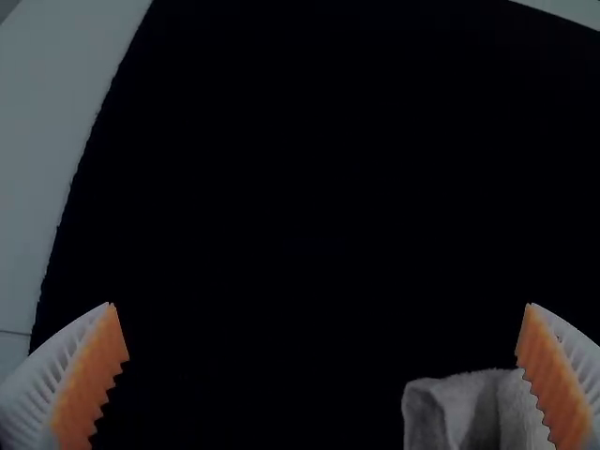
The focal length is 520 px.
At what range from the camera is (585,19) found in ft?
2.432

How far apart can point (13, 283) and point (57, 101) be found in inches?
6.97

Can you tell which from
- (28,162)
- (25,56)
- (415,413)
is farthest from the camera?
(25,56)

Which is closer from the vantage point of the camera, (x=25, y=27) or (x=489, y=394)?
(x=489, y=394)

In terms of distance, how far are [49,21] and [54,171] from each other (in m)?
0.261

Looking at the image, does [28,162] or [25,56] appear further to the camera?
[25,56]

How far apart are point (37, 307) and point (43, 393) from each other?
198 millimetres

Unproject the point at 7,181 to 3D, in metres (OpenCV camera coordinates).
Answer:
(-0.230, -0.038, 0.301)

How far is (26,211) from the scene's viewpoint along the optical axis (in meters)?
0.288

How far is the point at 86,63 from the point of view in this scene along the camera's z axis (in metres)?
0.397

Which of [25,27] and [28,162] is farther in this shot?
[25,27]

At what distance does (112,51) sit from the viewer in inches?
16.24

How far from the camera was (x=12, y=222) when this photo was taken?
0.281 meters

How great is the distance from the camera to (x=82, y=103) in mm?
362

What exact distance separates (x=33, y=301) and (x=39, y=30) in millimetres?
345

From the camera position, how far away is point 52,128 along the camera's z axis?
33.9 centimetres

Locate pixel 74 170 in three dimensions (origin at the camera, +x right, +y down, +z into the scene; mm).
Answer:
(-175, -45, 317)

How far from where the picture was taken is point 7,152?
1.041 feet

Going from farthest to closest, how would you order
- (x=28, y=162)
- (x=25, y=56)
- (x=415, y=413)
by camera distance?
1. (x=25, y=56)
2. (x=28, y=162)
3. (x=415, y=413)

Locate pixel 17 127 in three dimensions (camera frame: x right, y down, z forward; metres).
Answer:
(-0.249, -0.086, 0.335)

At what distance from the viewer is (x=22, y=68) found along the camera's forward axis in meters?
0.384

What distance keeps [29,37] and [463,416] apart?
523 millimetres

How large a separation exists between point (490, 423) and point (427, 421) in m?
0.033
